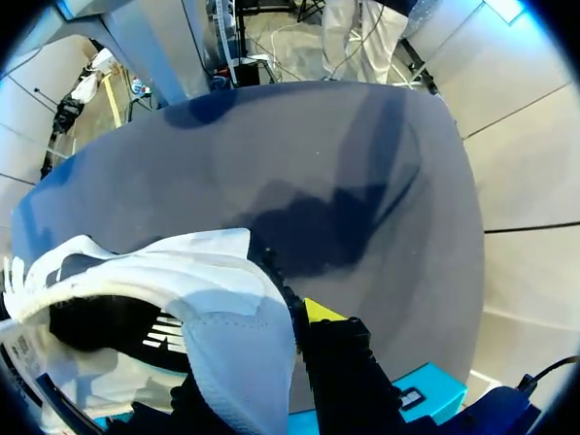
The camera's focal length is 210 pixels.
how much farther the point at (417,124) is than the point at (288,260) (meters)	0.057
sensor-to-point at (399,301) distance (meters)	0.312
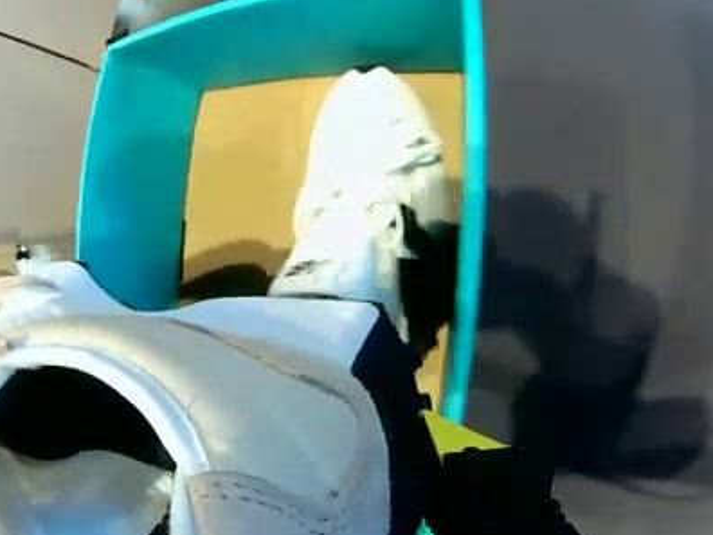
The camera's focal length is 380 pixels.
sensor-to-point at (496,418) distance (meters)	0.310
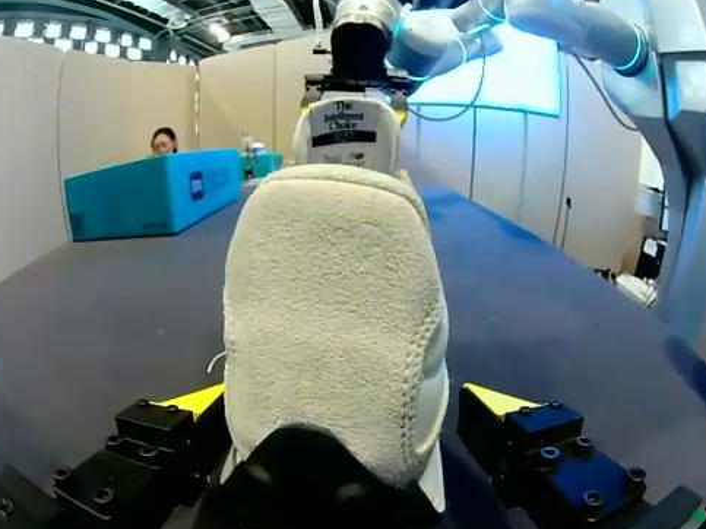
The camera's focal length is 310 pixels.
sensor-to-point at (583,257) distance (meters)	2.134
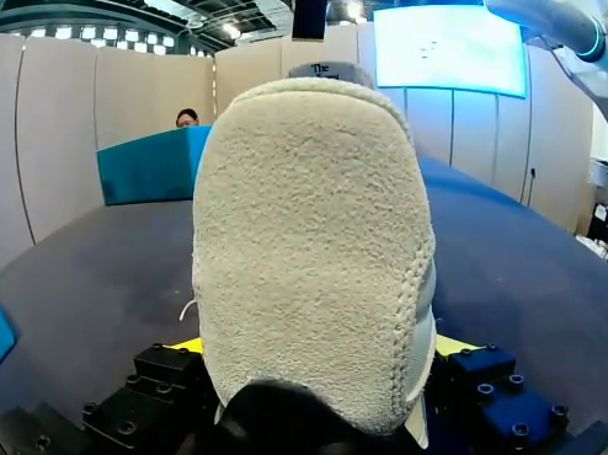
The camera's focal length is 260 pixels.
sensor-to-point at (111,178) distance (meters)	0.483
